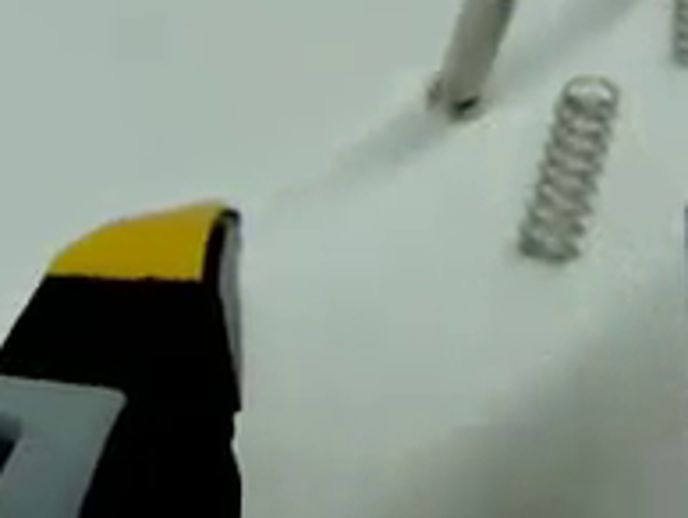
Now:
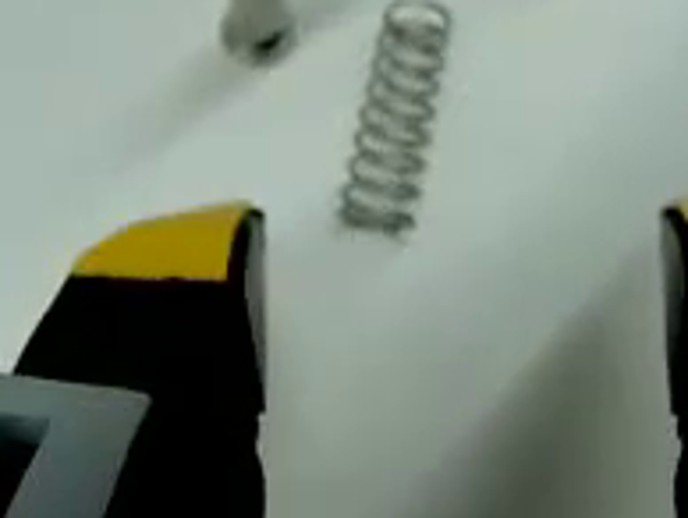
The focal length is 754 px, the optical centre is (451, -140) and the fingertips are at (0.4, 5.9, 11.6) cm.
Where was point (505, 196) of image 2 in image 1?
[648, 240]
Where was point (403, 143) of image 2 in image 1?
[574, 191]
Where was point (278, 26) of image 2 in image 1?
[478, 91]
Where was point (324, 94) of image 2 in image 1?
[507, 148]
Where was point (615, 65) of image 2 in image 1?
out of view
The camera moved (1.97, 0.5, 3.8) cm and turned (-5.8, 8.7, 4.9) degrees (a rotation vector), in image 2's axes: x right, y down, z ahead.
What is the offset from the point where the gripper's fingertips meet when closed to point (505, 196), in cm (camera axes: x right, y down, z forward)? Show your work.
In image 1: (648, 240)
Lens distortion: too large to triangulate
Depth ≈ 15.1 cm
Right of the camera ≈ 1.2 cm
Down from the camera ≈ 7.3 cm
Offset = (right, down, depth) - fingertips = (1.2, 7.3, 15.1) - (0.4, 5.9, 11.6) = (0.8, 1.4, 3.5) cm
Would closing now pinch that exact spot? no
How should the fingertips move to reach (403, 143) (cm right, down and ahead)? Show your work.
In image 1: (574, 191)
Lens distortion: too large to triangulate
Depth ≈ 15.5 cm
Right of the camera ≈ -1.0 cm
Down from the camera ≈ 6.1 cm
Offset = (right, down, depth) - fingertips = (-1.0, 6.1, 15.5) - (0.4, 5.9, 11.6) = (-1.4, 0.2, 3.9) cm
Would closing now pinch that exact spot? no
